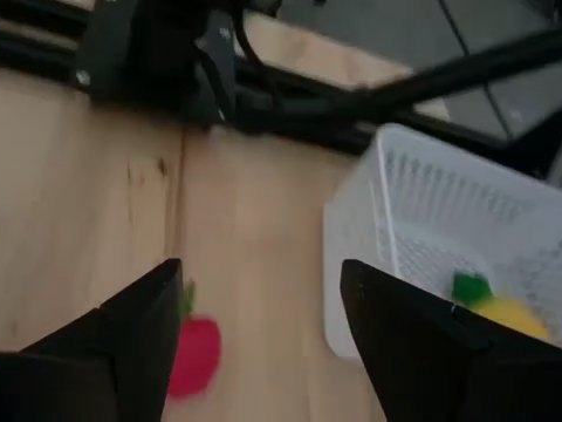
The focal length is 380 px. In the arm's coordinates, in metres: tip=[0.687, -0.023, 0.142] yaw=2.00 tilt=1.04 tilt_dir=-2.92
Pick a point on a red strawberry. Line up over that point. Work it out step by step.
Red strawberry: pixel (198, 351)
Spot straight below the gripper: (169, 386)
Offset right in the image ≈ 0.009 m
Offset up in the image ≈ 0.013 m
Image right, in the arm's axes = (cos(yaw), sin(yaw)) = (cos(2.00), sin(2.00)) = (-0.416, 0.909)
Image up, in the arm's axes = (-sin(yaw), cos(yaw)) = (-0.909, -0.416)
Move = offset right × image right + offset up × image up = 0.009 × (-0.416, 0.909) + 0.013 × (-0.909, -0.416) = (-0.016, 0.003) m
New position = tip + move = (0.687, -0.023) + (-0.016, 0.003) = (0.671, -0.020) m
Distance to move = √((-0.016)² + 0.003²) = 0.016 m
Lined up to begin with (within 0.02 m)? 0.016 < 0.02, so yes
